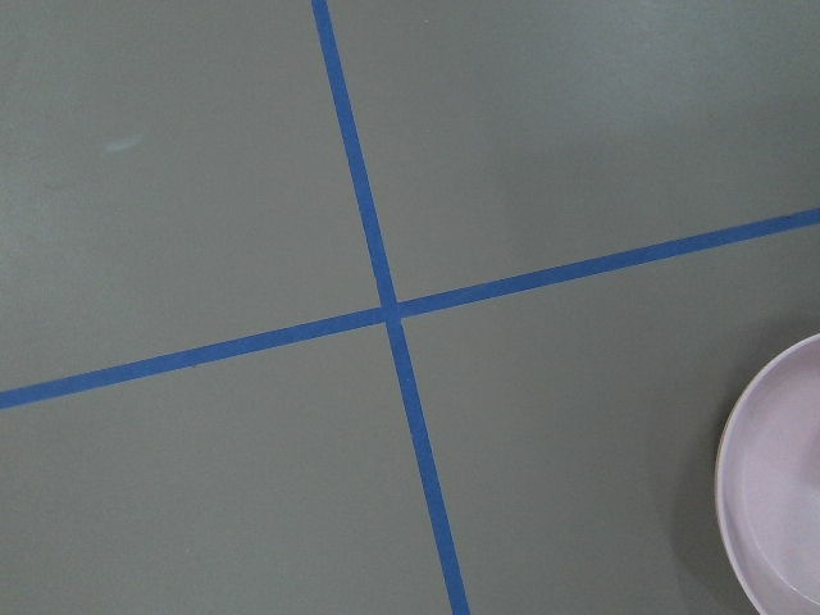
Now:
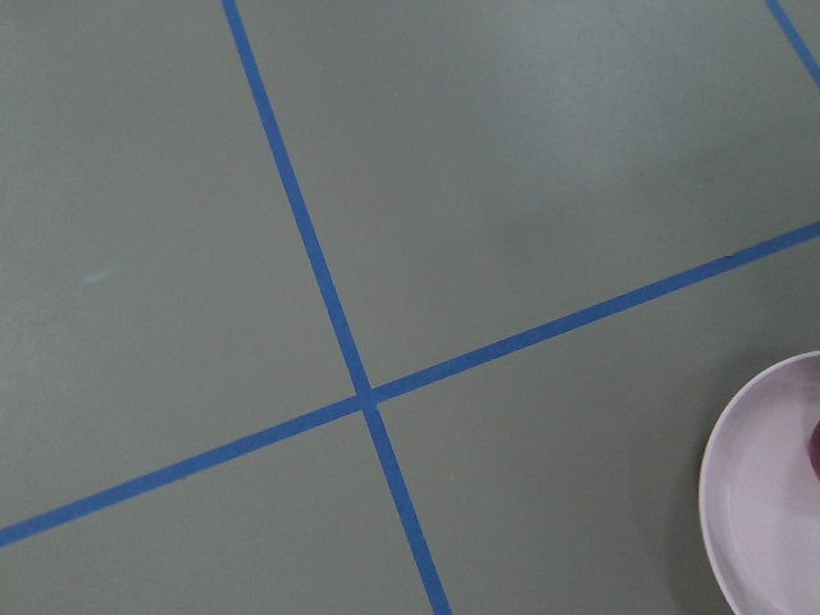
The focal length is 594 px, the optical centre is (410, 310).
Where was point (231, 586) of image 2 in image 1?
[232, 479]
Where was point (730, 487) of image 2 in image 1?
[749, 450]
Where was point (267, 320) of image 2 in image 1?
[296, 217]
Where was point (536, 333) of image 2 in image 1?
[575, 269]
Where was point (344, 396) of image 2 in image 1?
[368, 306]
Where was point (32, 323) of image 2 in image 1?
[48, 185]
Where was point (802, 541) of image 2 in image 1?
[810, 512]
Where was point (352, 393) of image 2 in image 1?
[377, 305]
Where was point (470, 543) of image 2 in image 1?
[478, 470]
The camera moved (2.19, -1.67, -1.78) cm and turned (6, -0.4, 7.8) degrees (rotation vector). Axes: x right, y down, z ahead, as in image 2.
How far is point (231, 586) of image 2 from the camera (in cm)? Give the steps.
Same point in image 1: (232, 479)
Lens distortion: small
With the camera's turn undone = (232, 479) rotated by (-6, 0.4, -7.8) degrees = (260, 572)
Disparity in x = 260 - 231 = 29 px
Pixels from centre = 260 - 410 = -150 px
Depth = (focal length × move right - pixels from centre × move ahead) / disparity = (594 × 2.19 - (-150) × (-1.78)) / 29 = (1300.86 - 267) / 29 = 1033.86 / 29 = 35.7 cm
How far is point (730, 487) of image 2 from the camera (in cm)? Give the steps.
Same point in image 1: (749, 450)
Lens distortion: small
With the camera's turn undone = (749, 450) rotated by (-6, 0.4, -7.8) degrees = (784, 468)
Disparity in x = 784 - 730 = 54 px
Pixels from centre = 784 - 410 = 374 px
Depth = (focal length × move right - pixels from centre × move ahead) / disparity = (594 × 2.19 - 374 × (-1.78)) / 54 = (1300.86 - (-665.72)) / 54 = 1966.58 / 54 = 36.4 cm
